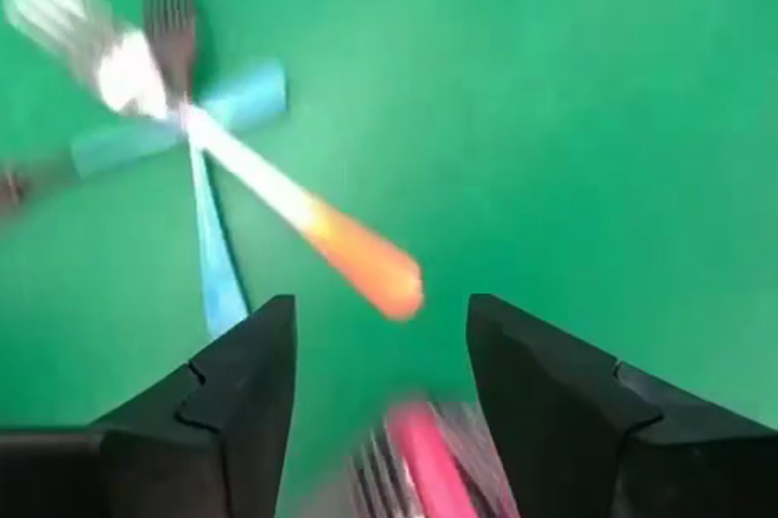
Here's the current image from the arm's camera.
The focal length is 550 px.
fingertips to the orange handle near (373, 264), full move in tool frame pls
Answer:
Right by 0.2 inches, down by 1.4 inches and forward by 4.3 inches
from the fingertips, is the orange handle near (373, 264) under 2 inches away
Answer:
No
